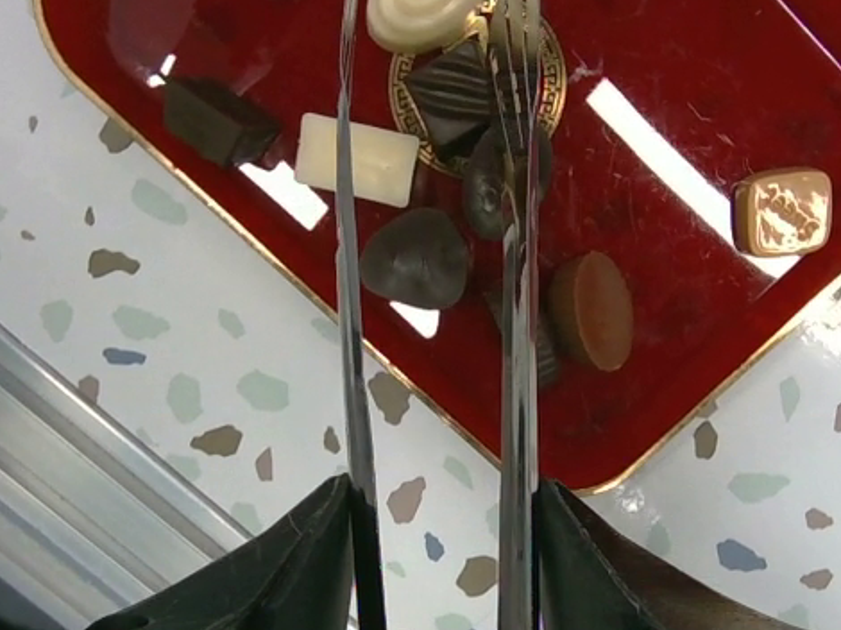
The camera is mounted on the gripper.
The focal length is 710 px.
Q1. gap between jaw tips and the red tray at (752,68)? (in cm)
A1. 16.3cm

